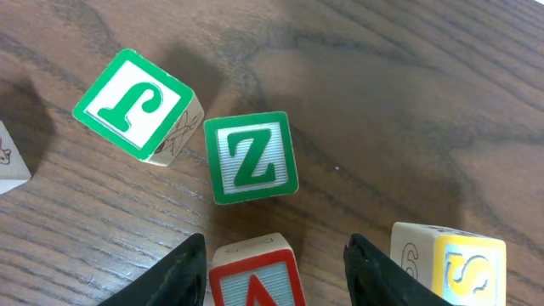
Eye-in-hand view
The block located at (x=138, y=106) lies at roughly 9.3 cm from the camera.
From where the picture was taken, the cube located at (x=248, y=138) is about 9.6 cm away.
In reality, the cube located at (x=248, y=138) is 2.9 cm wide.
